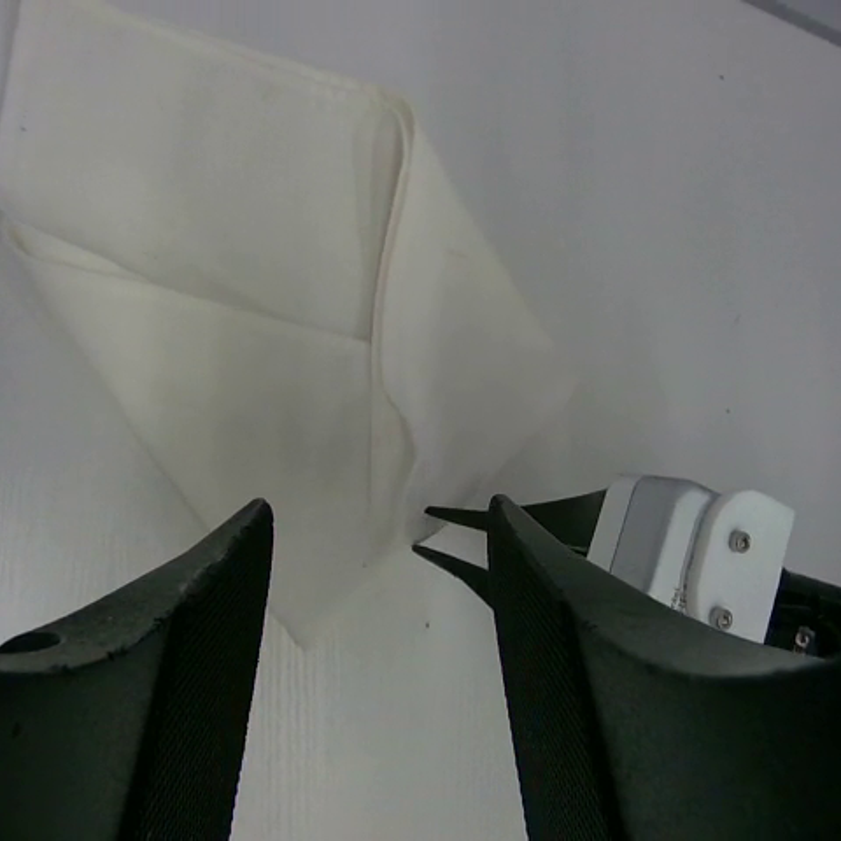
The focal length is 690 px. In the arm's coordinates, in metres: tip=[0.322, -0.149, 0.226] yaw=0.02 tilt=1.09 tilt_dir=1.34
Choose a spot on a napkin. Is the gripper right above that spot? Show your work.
Napkin: pixel (249, 281)
Going straight down, the gripper lands at: (194, 521)
Gap right in the picture ≈ 0.022 m
Gap up in the picture ≈ 0.124 m
Picture right, in the arm's axes = (cos(yaw), sin(yaw)) = (cos(0.02), sin(0.02)) = (1.000, 0.020)
Picture up, in the arm's axes = (-sin(yaw), cos(yaw)) = (-0.020, 1.000)
Move = gap right × picture right + gap up × picture up = 0.022 × (1.000, 0.020) + 0.124 × (-0.020, 1.000) = (0.020, 0.124) m
New position = tip + move = (0.322, -0.149) + (0.020, 0.124) = (0.342, -0.025) m
Distance to move = √(0.020² + 0.124²) = 0.126 m
Lined up (within 0.02 m)? 0.126 ≥ 0.02, so no
